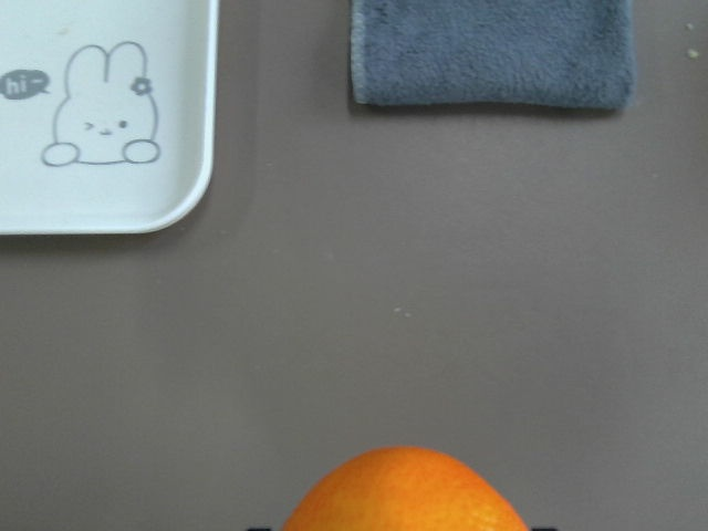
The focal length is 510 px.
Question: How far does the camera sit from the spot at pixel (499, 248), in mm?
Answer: 225

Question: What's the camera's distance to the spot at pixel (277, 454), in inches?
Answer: 8.7

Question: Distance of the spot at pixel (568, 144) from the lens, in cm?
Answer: 22.8

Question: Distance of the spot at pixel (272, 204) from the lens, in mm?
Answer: 237

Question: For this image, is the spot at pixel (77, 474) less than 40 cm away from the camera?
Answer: yes

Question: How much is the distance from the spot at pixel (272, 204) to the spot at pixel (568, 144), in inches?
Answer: 5.4

